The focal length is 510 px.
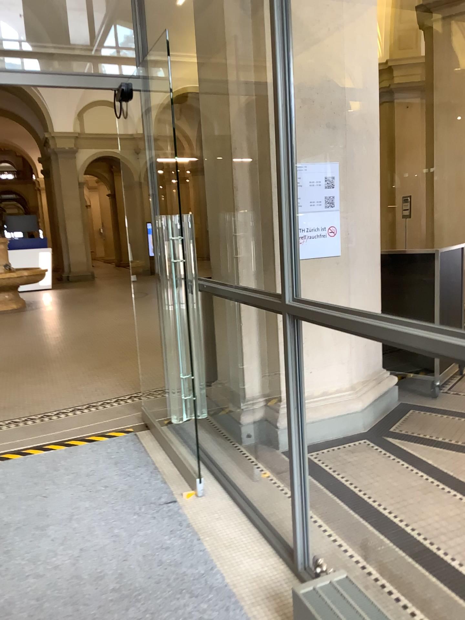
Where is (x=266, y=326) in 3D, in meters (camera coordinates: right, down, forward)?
(0.22, 0.13, 3.48)

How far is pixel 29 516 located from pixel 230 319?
1.66 m

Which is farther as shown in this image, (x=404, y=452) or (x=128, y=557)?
(x=404, y=452)

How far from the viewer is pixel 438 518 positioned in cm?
249

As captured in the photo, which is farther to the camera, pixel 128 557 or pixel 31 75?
pixel 31 75

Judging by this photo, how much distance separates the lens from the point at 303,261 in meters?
3.34

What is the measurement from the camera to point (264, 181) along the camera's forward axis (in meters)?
3.27

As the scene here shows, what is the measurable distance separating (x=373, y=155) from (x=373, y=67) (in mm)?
649

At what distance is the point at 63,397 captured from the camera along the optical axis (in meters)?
4.59

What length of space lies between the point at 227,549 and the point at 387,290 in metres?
2.65

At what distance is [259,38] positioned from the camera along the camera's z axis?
3084 millimetres

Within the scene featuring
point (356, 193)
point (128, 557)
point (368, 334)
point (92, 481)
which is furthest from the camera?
point (356, 193)

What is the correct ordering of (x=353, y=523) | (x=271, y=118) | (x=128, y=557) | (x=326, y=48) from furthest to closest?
(x=326, y=48), (x=353, y=523), (x=128, y=557), (x=271, y=118)

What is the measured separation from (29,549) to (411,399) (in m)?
2.91

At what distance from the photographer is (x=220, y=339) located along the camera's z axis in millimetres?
3781

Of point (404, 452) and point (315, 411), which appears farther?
point (315, 411)

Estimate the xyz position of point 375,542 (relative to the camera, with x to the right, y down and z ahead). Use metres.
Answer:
(0.65, 1.07, 2.34)

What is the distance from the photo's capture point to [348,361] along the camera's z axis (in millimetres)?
3613

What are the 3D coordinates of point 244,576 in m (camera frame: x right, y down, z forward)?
(0.05, 1.11, 2.13)

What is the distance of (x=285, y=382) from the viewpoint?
74.5 inches

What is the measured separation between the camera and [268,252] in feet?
10.8

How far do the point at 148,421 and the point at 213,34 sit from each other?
281 centimetres

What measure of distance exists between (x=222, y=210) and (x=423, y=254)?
5.57ft
